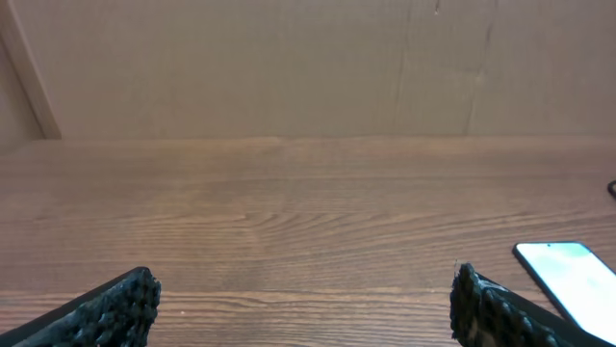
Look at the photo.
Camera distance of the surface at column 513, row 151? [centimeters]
55.8 centimeters.

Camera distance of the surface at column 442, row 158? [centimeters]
53.6 centimeters.

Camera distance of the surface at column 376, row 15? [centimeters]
52.9 centimeters.

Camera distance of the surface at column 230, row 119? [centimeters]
61.4 centimeters.

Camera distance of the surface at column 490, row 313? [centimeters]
7.9 centimeters.

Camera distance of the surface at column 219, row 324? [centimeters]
27.1 centimeters.

